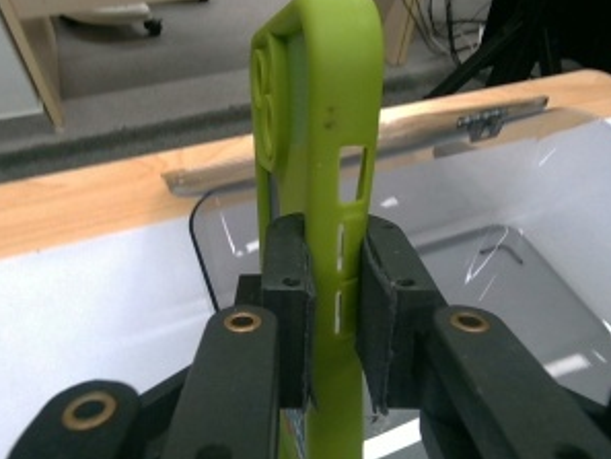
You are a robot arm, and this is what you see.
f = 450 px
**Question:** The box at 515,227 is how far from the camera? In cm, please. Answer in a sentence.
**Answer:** The box at 515,227 lies at roughly 32.7 centimeters from the camera.

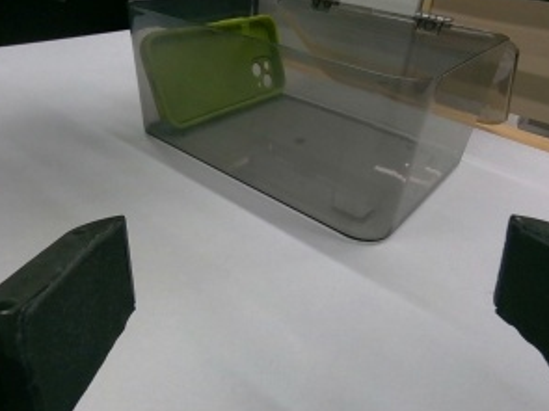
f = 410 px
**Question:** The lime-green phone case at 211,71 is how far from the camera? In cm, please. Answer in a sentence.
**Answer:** The lime-green phone case at 211,71 lies at roughly 25.3 centimeters from the camera.

